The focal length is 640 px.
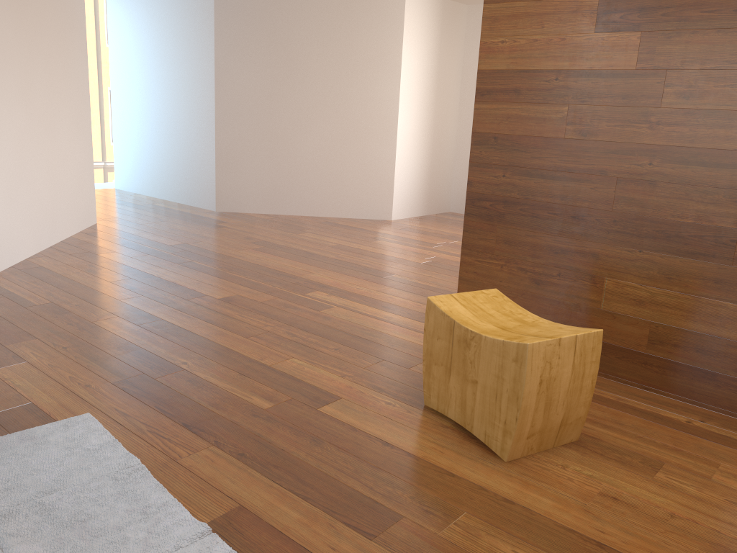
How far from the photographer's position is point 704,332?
2546mm

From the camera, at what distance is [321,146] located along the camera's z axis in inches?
256

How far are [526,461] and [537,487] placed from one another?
146 mm

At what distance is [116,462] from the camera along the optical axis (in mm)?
1966

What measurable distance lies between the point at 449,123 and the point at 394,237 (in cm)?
203

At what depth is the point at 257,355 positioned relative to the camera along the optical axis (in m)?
2.89

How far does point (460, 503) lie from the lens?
187 cm

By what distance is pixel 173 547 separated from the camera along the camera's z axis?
1598 millimetres

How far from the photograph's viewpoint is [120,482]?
1.87m

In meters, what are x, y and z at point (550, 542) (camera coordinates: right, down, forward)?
(0.49, 0.71, 1.71)

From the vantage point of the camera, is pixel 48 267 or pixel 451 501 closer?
pixel 451 501

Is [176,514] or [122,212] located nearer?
[176,514]

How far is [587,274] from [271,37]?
456cm

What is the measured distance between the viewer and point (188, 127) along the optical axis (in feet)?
22.1

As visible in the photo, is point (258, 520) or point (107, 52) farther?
point (107, 52)

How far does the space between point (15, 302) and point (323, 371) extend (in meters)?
1.86

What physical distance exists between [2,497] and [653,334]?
2.42 metres

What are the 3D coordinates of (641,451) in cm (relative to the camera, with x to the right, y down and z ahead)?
(95, 61, 222)

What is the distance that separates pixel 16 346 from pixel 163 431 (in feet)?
3.64

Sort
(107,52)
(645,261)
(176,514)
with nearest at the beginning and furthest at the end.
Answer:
1. (176,514)
2. (645,261)
3. (107,52)

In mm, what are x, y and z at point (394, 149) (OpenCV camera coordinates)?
(269, -1299, 6527)

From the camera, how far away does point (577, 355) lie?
209 centimetres

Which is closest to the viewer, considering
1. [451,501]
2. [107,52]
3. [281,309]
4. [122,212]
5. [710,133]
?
[451,501]
